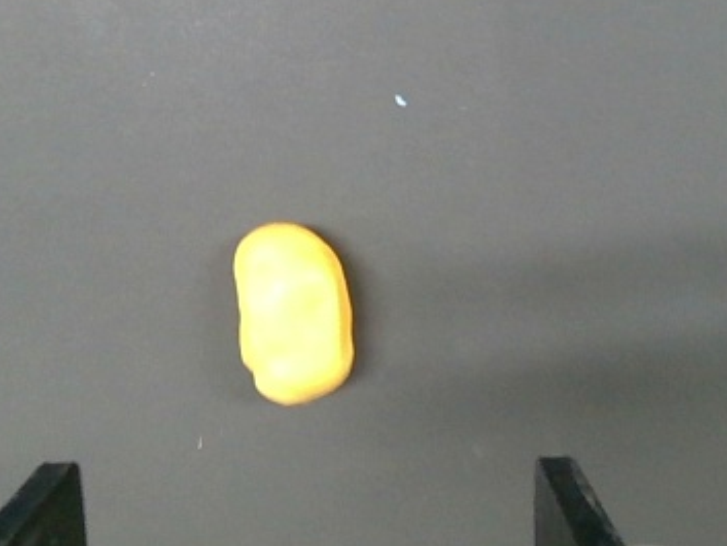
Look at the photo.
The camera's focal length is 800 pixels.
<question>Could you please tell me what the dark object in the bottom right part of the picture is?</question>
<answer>It appears to be one of the gripper's fingers.</answer>
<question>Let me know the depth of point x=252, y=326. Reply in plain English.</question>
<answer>It's about 0.412 m away.</answer>
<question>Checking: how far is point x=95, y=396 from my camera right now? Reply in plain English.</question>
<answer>Roughly 0.464 m.</answer>
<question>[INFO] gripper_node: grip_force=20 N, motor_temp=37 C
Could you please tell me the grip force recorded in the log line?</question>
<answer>20 N</answer>
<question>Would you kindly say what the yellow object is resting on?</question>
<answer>It is resting on a plain grey surface.</answer>
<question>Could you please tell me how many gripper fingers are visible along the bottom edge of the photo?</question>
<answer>Two gripper fingers are visible.</answer>
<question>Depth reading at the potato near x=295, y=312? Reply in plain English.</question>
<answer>0.407 m from the camera.</answer>
